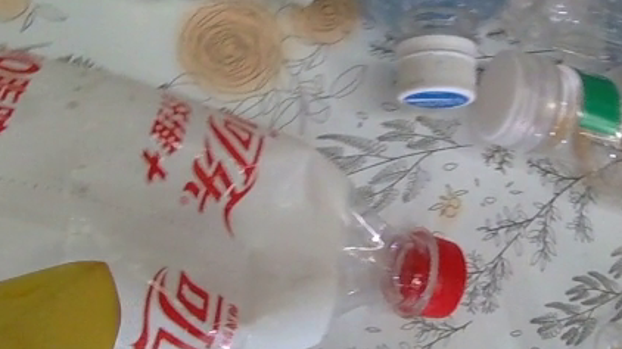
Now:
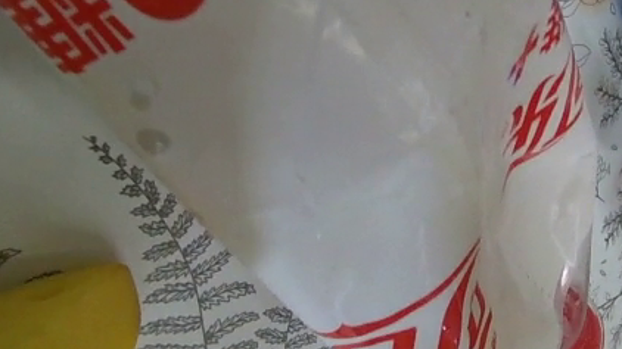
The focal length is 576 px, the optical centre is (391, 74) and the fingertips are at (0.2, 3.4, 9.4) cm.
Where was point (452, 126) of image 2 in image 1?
[96, 236]
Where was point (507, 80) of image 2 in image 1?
[150, 184]
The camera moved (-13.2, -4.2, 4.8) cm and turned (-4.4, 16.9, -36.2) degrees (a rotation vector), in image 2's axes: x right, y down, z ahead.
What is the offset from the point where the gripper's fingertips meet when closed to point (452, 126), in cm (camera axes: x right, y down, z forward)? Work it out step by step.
In image 1: (96, 236)
Lens distortion: small
With the camera's turn undone = (96, 236) rotated by (4.4, -16.9, 36.2) degrees = (-191, -89)
Shift in x = -191 − 452 = -643 px
Pixels from centre = -191 − 391 = -582 px
Depth = (focal length × move right − pixels from centre × move ahead) ÷ shift = (576 × (-13.2) − (-582) × 4.8) ÷ (-643) = (-7603.2 − (-2793.6)) ÷ (-643) = -4809.6 ÷ (-643) = 7.5 cm
Right of the camera = (x − centre x) × depth ÷ focal length = (452 − 391) × 7.5 ÷ 576 = 0.8 cm
Down from the camera = (y − centre y) × depth ÷ focal length = (126 − 74) × 7.5 ÷ 576 = 0.7 cm
From the fingertips = (right, down, depth) − fingertips = (0.8, 0.7, 7.5) − (0.2, 3.4, 9.4) = (0.6, -2.7, -1.9) cm
Between the fingers? no
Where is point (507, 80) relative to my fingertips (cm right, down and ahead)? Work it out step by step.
In image 1: (150, 184)
Lens distortion: small
With the camera's turn undone = (150, 184) rotated by (4.4, -16.9, 36.2) degrees = (-83, -96)
Shift in x = -83 − 507 = -590 px
Pixels from centre = -83 − 391 = -474 px
Depth = (focal length × move right − pixels from centre × move ahead) ÷ shift = (576 × (-13.2) − (-474) × 4.8) ÷ (-590) = (-7603.2 − (-2275.2)) ÷ (-590) = -5328 ÷ (-590) = 9.0 cm
Right of the camera = (x − centre x) × depth ÷ focal length = (507 − 391) × 9.0 ÷ 576 = 1.8 cm
Down from the camera = (y − centre y) × depth ÷ focal length = (80 − 74) × 9.0 ÷ 576 = 0.1 cm
From the fingertips = (right, down, depth) − fingertips = (1.8, 0.1, 9.0) − (0.2, 3.4, 9.4) = (1.6, -3.3, -0.4) cm
Between the fingers? no
